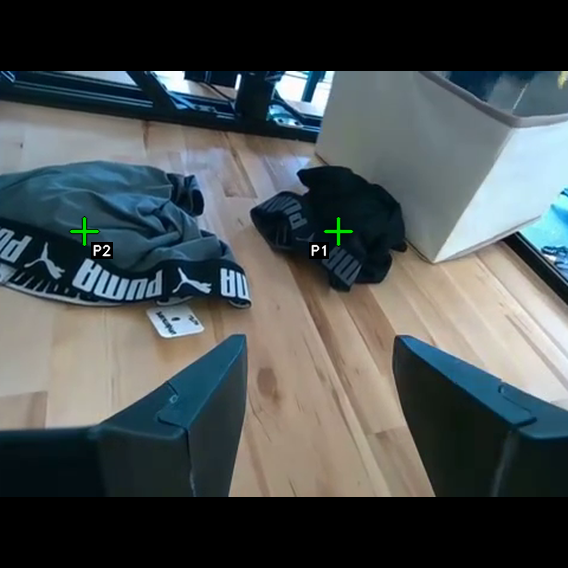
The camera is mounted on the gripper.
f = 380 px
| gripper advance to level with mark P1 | 33.7 cm. |
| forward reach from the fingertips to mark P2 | 21.6 cm. |
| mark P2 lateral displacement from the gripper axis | Left: 18.3 cm. |
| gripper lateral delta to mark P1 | Right: 4.3 cm. |
